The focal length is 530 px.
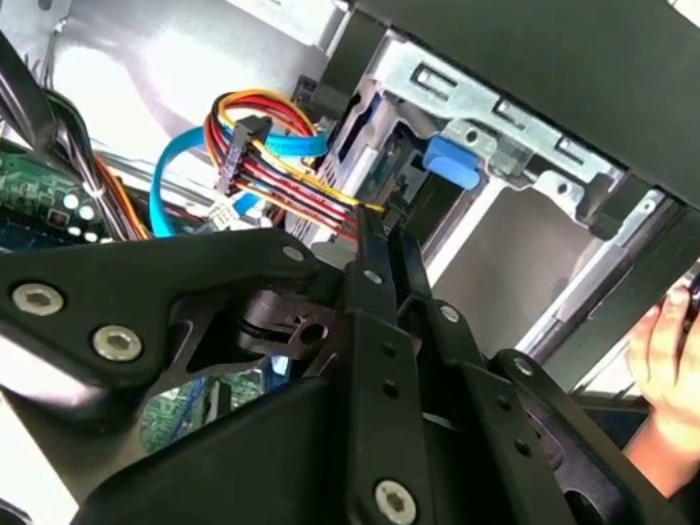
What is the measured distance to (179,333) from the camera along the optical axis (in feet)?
0.299

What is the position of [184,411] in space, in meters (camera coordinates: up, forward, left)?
(-0.108, 0.378, 0.121)

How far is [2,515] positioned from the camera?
0.329 metres

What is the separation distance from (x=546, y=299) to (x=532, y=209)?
0.050 m

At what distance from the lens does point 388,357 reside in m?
0.091

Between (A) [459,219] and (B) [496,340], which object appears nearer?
(A) [459,219]

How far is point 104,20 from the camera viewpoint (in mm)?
266

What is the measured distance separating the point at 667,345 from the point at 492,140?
31.7cm

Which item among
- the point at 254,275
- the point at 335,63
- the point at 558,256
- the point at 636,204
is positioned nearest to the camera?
the point at 254,275

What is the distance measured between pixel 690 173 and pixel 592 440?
91mm

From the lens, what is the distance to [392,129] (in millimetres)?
165

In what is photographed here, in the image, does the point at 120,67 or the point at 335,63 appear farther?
the point at 120,67

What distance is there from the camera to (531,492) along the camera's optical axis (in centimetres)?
7.5

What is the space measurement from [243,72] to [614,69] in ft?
0.669

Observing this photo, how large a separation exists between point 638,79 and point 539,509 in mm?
113

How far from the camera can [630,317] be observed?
17.5cm

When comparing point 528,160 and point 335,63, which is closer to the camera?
point 335,63

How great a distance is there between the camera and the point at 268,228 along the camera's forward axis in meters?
0.114

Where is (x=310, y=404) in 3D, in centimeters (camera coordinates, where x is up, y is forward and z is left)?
(-2.3, 8.3, 0.6)

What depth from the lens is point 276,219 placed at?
238mm

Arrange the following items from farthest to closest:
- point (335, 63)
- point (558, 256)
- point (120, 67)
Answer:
point (120, 67) → point (558, 256) → point (335, 63)

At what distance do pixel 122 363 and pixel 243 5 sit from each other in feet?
0.291

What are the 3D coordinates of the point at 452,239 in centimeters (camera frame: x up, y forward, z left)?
(0.8, 17.6, -3.4)
